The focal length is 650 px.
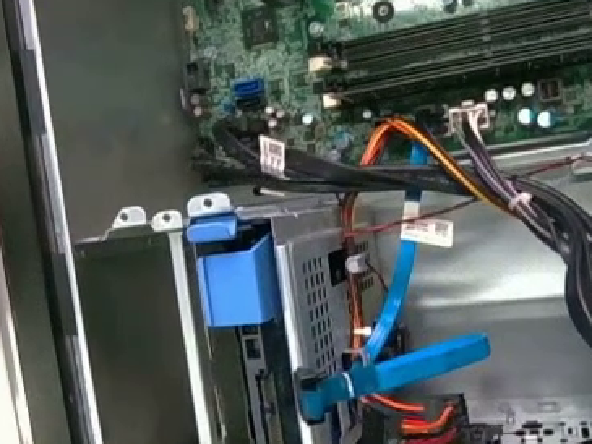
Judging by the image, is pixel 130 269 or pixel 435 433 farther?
pixel 130 269

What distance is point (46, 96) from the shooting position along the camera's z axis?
24.1cm

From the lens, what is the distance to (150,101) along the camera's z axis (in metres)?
0.34

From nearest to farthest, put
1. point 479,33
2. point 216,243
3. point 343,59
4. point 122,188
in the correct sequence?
1. point 216,243
2. point 122,188
3. point 479,33
4. point 343,59

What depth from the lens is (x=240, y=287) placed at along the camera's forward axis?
0.23 meters

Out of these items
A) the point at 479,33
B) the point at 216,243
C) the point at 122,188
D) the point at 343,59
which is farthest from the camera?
the point at 343,59

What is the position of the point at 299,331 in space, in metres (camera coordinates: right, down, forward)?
(0.001, 0.040, 0.238)

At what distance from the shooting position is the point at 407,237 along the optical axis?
299mm

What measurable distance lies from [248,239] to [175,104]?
15.3cm

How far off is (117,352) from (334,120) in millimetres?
168

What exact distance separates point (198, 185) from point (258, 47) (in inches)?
3.39

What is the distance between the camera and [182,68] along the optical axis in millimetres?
380

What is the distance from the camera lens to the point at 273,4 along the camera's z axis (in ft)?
1.09

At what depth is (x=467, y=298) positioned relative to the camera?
1.171ft

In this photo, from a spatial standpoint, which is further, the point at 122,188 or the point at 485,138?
the point at 485,138

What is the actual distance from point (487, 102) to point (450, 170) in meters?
0.06

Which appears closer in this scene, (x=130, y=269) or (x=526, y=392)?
(x=130, y=269)

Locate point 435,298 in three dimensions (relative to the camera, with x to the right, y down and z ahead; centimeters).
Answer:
(8.0, 4.4, 36.3)

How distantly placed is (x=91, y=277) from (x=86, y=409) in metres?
0.05

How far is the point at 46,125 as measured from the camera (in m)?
0.24

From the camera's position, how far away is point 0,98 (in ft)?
0.80

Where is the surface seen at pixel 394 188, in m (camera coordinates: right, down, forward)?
(0.046, -0.015, 0.297)

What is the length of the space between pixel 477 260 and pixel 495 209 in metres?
0.03
